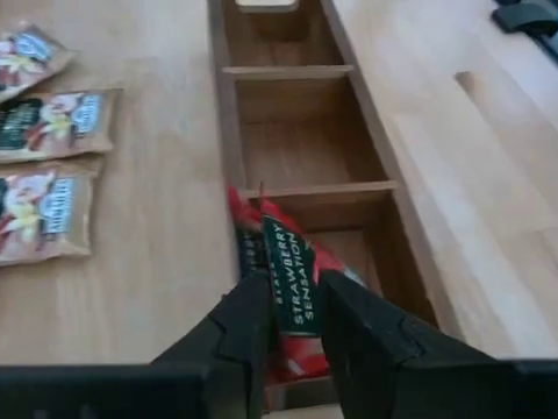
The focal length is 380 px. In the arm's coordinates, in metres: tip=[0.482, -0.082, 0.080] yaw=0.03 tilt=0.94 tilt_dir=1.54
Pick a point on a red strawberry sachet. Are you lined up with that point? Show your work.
Red strawberry sachet: pixel (286, 285)
Spot straight below the gripper: (285, 289)
Offset right in the picture ≈ 0.000 m
Offset up in the picture ≈ 0.001 m
Picture right, in the arm's axes = (cos(yaw), sin(yaw)) = (cos(0.03), sin(0.03)) = (1.000, 0.030)
Picture up, in the arm's axes = (-sin(yaw), cos(yaw)) = (-0.030, 1.000)
Move = offset right * picture right + offset up * picture up = 0.000 * (1.000, 0.030) + 0.001 * (-0.030, 1.000) = (0.000, 0.001) m
Goal = tip + move = (0.482, -0.082) + (0.000, 0.001) = (0.482, -0.081) m
Distance to move = sqrt(0.000^2 + 0.001^2) = 0.001 m
Lined up (within 0.02 m)? 0.001 < 0.02, so yes
